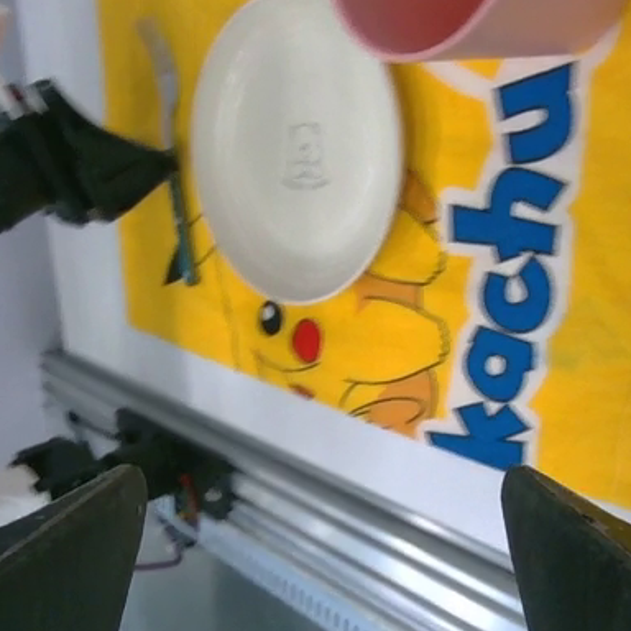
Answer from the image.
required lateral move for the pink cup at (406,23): right
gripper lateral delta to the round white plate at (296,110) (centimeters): 2.4 to the left
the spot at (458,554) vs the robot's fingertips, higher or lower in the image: lower
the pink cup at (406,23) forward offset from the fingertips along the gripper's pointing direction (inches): 7.7
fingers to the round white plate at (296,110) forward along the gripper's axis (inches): 13.6
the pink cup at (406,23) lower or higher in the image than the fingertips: higher
